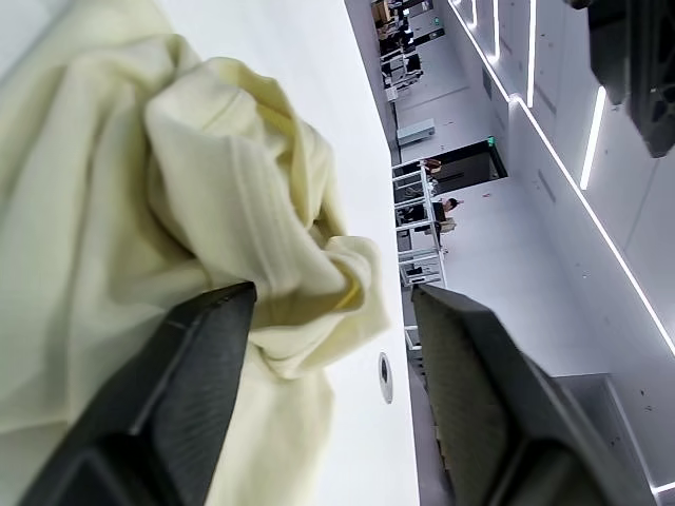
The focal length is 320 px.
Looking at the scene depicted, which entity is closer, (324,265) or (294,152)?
(324,265)

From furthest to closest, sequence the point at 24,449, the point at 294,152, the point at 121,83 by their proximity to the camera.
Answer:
the point at 294,152, the point at 121,83, the point at 24,449

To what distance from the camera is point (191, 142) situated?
87 mm

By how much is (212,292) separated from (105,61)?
0.228 ft

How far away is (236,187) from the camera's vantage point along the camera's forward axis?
0.087m

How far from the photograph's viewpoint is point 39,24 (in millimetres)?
88

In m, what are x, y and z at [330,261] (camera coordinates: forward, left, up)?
(0.102, 0.002, 0.003)

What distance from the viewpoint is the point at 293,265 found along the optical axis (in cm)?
9.6

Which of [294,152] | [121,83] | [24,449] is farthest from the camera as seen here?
[294,152]

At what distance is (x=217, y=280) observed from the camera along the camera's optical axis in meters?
0.095

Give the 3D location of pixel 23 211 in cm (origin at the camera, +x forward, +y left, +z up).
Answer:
(7.0, 6.9, 1.3)

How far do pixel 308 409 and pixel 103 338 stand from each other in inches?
4.07

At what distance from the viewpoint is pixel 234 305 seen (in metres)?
0.081

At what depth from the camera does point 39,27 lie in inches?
3.48

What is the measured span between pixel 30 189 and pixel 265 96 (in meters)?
0.090

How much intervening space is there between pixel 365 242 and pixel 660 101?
0.135 meters

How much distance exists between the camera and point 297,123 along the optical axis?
135mm

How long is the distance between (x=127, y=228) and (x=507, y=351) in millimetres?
96

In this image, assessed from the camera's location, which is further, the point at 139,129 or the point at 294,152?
the point at 294,152

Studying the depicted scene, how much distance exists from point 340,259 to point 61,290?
72 millimetres

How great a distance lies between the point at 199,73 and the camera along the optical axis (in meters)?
0.110

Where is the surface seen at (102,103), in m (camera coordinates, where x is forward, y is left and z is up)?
(0.085, 0.062, 0.044)

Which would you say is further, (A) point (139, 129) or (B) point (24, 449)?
(A) point (139, 129)
